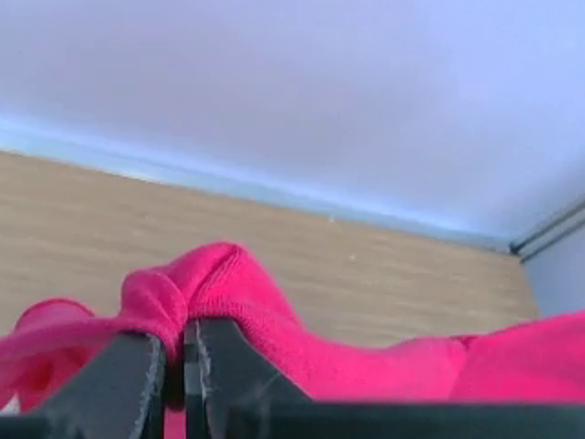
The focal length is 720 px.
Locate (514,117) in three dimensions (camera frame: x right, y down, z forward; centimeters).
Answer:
(25.7, -12.0, 87.4)

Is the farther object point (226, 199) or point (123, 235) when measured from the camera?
point (226, 199)

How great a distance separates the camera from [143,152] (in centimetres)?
81.3

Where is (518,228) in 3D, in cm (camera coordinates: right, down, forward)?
(32.9, 1.3, 110.5)

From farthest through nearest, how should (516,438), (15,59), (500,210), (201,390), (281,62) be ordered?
1. (500,210)
2. (281,62)
3. (15,59)
4. (201,390)
5. (516,438)

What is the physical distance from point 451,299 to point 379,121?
0.891ft

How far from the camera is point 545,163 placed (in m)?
0.97

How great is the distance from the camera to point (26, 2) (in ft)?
2.01

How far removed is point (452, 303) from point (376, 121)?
0.28 m

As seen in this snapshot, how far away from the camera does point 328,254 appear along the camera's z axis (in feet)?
2.92

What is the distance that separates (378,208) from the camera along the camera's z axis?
3.254 ft

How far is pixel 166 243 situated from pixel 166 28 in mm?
231

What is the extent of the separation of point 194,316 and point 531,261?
1.07m

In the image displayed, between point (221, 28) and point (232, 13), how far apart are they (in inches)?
0.78

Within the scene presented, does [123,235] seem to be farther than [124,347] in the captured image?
Yes

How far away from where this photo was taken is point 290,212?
0.90 m

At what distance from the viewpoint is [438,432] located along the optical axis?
0.114 ft

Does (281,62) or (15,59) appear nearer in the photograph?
(15,59)

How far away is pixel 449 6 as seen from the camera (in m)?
0.71

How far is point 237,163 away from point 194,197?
0.07 metres

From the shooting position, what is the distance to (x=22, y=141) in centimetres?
74.0

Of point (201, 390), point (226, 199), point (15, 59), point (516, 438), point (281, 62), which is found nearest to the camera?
point (516, 438)

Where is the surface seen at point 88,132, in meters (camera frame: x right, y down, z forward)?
(-0.226, -0.097, 0.770)
